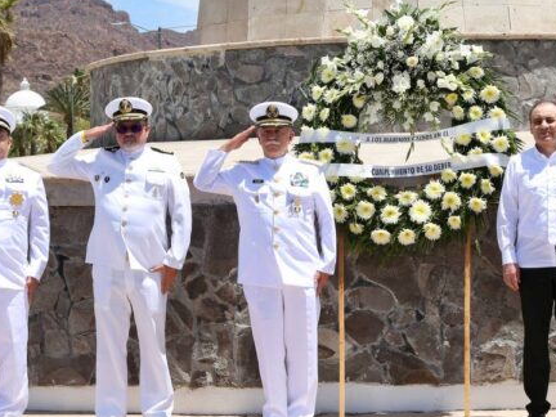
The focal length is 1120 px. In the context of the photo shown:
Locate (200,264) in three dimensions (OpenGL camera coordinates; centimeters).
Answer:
(-55, -40, -801)

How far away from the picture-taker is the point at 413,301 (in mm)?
7890

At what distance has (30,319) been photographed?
8.26m

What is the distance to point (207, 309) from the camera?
26.3 feet

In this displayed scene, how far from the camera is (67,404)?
8.19 metres

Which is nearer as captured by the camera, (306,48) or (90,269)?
(90,269)

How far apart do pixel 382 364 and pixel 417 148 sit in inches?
85.8

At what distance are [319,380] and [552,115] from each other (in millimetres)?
2492

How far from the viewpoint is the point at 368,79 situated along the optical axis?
7.64 m

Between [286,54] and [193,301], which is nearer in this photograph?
[193,301]

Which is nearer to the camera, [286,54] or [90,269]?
[90,269]

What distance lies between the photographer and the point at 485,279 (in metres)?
7.86

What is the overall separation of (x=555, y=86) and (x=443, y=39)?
408 centimetres

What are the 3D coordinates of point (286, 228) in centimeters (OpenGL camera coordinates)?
(5, -13, -708)

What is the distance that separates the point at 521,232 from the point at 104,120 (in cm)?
732

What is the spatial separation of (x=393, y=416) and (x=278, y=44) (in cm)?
492

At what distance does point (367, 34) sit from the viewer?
305 inches

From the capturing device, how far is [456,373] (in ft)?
25.7

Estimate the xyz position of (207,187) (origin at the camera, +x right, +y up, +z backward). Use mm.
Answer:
(-451, 137, -7276)

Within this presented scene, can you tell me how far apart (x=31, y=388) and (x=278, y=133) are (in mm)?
2722

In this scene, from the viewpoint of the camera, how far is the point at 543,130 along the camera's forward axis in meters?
6.95
